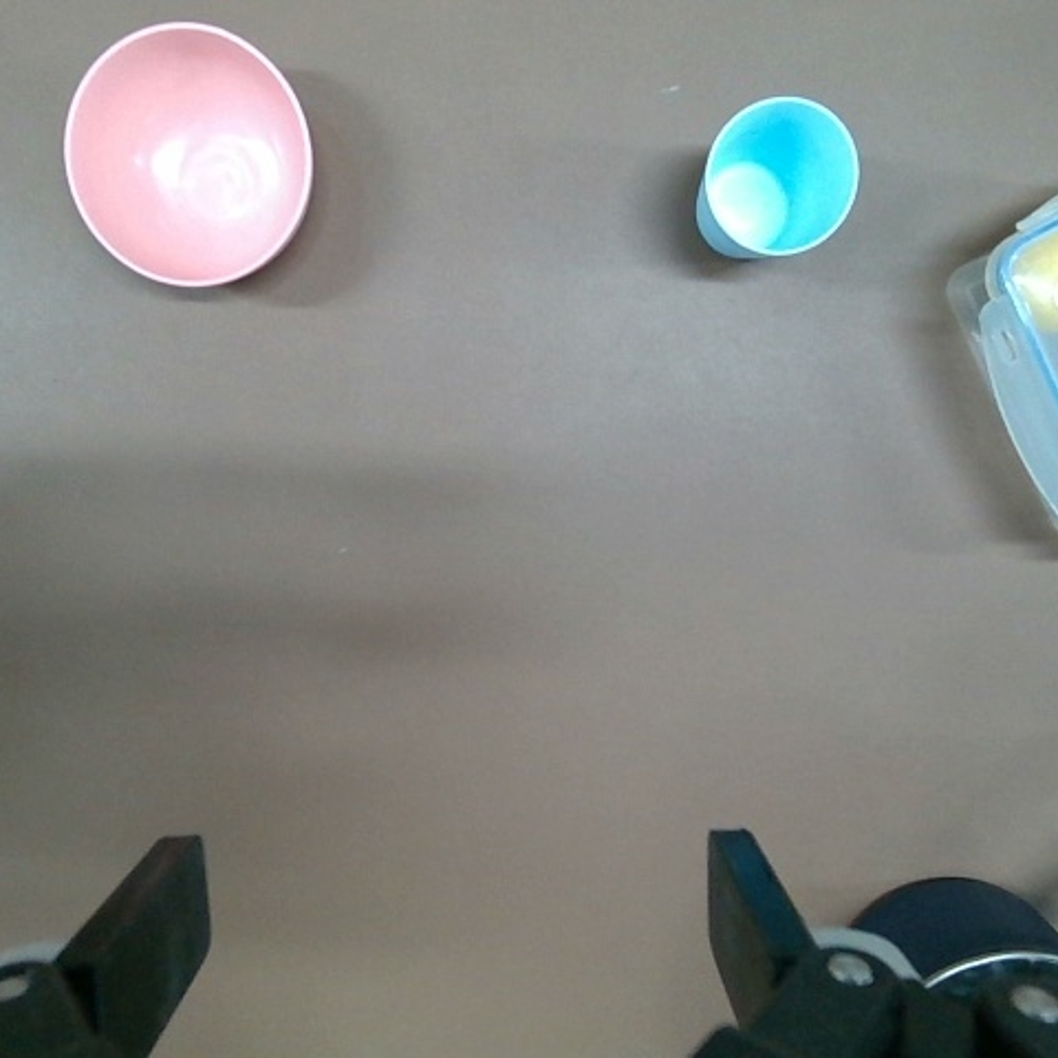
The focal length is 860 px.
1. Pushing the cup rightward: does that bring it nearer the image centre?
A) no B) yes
A) no
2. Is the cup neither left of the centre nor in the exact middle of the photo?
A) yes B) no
A) yes
